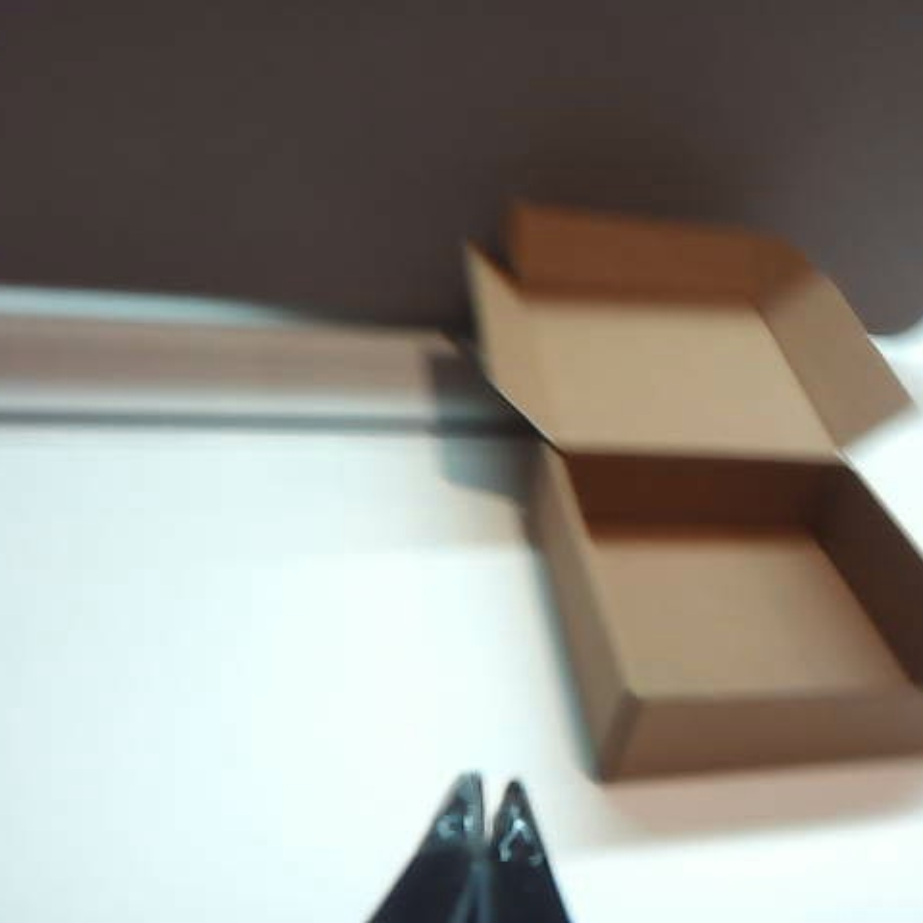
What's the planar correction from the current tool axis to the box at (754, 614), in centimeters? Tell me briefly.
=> Move the gripper 11.2 cm right and 24.9 cm down.
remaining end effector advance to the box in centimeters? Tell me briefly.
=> About 34.5 cm along the axis.
